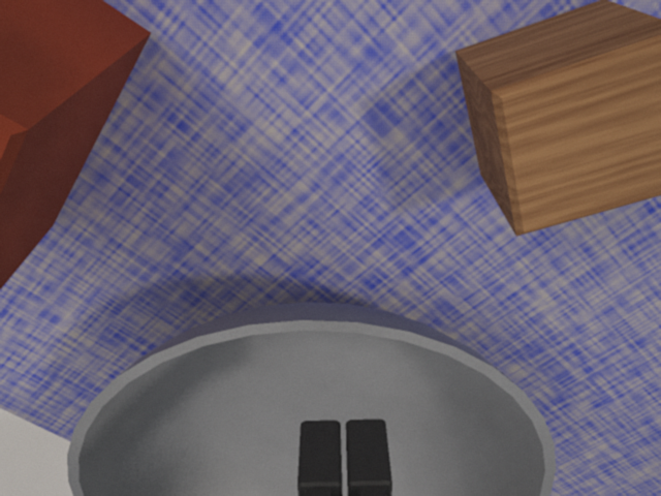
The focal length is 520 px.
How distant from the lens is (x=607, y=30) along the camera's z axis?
99mm

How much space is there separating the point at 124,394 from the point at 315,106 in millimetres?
92

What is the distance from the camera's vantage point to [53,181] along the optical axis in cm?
10.6

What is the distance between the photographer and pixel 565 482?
0.22 metres

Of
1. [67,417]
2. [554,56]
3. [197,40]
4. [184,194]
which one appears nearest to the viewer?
[554,56]

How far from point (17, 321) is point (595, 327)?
18.4cm

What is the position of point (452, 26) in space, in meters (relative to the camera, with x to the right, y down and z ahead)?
(0.028, -0.050, 0.118)

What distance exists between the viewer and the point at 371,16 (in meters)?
0.12

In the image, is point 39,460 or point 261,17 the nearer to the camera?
point 261,17

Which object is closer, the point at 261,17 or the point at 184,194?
the point at 261,17

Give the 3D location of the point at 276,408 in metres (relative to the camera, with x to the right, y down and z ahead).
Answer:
(-0.019, 0.056, 0.183)

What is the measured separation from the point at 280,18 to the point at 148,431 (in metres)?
0.13

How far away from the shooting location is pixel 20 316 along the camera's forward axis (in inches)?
6.44

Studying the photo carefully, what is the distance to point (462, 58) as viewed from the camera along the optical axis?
0.11 meters

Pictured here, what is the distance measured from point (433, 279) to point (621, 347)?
0.07 m

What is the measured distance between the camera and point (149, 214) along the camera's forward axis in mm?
144

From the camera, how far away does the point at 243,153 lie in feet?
0.44

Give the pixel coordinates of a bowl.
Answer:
[292, 378]

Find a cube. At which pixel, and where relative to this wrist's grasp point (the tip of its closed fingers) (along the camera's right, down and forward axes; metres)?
[567, 114], offset (0.041, -0.065, -0.015)
